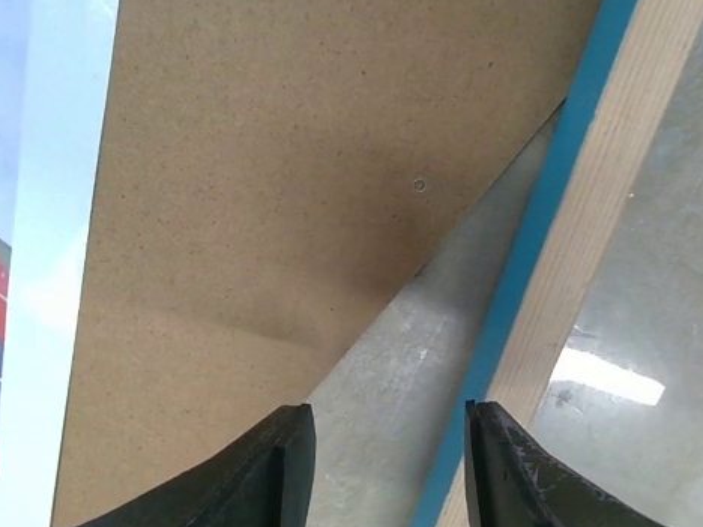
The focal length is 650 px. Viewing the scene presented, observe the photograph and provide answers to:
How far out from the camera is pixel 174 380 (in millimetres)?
177

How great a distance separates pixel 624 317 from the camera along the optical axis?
0.561 feet

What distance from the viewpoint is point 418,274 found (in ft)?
0.549

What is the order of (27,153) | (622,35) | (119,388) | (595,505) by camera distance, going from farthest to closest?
(119,388)
(27,153)
(622,35)
(595,505)

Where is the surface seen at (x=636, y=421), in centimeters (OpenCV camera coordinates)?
(8.6, 4.7, 18.3)

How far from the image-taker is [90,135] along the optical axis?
15.5 cm

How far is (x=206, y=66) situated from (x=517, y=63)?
0.069 m

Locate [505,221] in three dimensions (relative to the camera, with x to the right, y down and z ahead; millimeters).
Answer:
(39, -11, 161)

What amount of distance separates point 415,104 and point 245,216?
0.159 ft

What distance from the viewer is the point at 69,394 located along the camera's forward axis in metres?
0.179

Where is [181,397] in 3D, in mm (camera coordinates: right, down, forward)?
(-46, 37, 179)

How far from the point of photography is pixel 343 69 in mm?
148

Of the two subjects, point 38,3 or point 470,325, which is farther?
point 470,325

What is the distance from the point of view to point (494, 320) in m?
0.163

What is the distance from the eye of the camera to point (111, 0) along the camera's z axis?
145mm

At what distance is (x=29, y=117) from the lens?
0.154 meters

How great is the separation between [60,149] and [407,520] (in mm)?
141

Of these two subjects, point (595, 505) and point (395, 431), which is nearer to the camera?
point (595, 505)

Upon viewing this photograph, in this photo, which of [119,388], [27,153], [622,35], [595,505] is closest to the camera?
[595,505]

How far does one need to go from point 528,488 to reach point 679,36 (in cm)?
9.5

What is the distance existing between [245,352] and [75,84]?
7.4 centimetres

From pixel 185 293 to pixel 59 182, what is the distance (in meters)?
0.038

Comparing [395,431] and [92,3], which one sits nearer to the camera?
[92,3]
